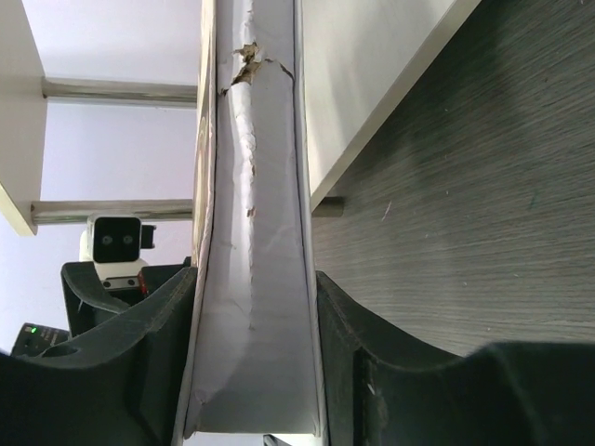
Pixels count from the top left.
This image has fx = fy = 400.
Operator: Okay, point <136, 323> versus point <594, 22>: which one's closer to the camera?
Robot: point <136, 323>
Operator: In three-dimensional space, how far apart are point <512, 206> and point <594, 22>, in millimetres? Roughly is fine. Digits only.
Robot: 105
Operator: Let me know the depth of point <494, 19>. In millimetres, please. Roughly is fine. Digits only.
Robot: 278
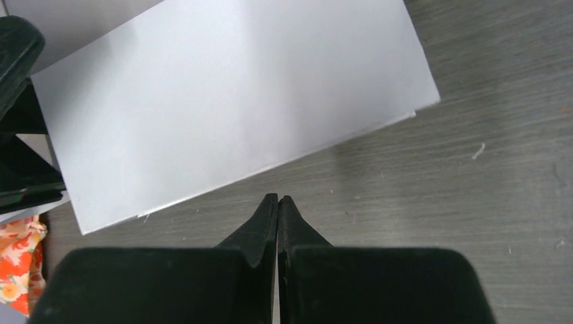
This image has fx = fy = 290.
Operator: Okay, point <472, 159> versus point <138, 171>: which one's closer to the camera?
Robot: point <138, 171>
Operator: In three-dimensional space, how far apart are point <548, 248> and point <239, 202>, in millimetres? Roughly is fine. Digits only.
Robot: 235
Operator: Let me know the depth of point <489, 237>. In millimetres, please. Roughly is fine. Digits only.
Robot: 196
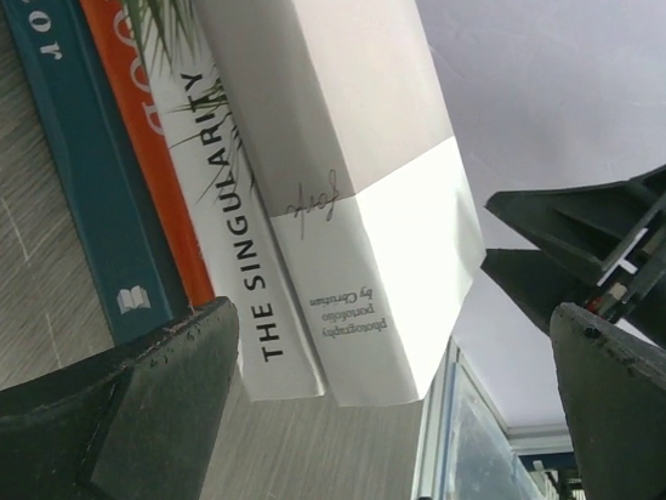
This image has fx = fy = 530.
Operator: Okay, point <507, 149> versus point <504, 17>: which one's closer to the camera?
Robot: point <504, 17>
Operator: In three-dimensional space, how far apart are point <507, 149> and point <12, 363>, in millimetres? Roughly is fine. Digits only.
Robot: 389
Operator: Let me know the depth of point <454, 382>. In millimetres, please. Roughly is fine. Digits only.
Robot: 625
